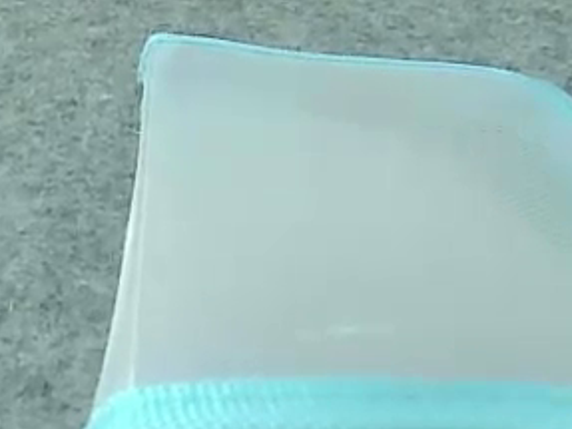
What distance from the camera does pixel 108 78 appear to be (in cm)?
27.3

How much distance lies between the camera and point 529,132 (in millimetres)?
251

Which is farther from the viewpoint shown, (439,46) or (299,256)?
(439,46)

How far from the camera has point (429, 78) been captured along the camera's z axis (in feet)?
0.893

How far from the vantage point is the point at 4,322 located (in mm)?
219

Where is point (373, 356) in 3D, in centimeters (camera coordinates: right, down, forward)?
(2.0, 3.2, 20.5)

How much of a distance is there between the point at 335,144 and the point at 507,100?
2.09 inches

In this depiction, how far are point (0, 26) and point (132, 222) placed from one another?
93mm

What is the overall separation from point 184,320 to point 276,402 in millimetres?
85

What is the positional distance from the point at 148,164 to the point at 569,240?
0.354 ft

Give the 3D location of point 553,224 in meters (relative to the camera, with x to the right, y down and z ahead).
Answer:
(0.064, 0.003, 0.230)

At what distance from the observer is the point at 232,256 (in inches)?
8.61

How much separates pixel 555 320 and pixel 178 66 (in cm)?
13.0

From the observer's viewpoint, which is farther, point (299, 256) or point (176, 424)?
point (299, 256)

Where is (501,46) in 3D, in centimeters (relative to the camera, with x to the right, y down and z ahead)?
(6.2, -4.8, 28.5)

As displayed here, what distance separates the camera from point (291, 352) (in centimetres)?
20.3

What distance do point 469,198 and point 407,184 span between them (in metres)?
0.015

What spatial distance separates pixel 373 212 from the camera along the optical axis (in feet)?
0.752

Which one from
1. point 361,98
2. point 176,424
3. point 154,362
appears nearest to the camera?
point 176,424

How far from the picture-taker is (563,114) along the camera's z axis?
0.265 metres

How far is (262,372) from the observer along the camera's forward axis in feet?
0.650

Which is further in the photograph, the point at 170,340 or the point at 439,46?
the point at 439,46

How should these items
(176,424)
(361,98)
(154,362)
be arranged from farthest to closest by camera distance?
(361,98)
(154,362)
(176,424)
